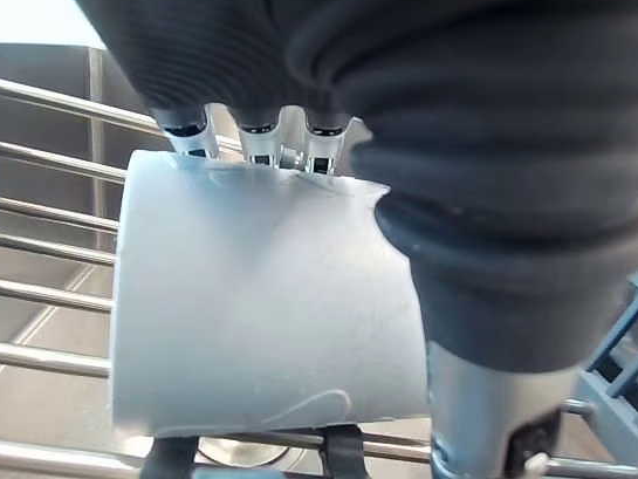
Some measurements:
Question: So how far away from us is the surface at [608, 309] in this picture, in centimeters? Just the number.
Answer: 6.3

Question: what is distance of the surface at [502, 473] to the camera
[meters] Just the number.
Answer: 0.076

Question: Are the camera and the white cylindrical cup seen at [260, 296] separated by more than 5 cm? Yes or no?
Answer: Yes.

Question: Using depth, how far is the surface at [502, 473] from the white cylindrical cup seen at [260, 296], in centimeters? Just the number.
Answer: 6.5

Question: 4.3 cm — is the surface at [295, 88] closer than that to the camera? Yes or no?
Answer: No.

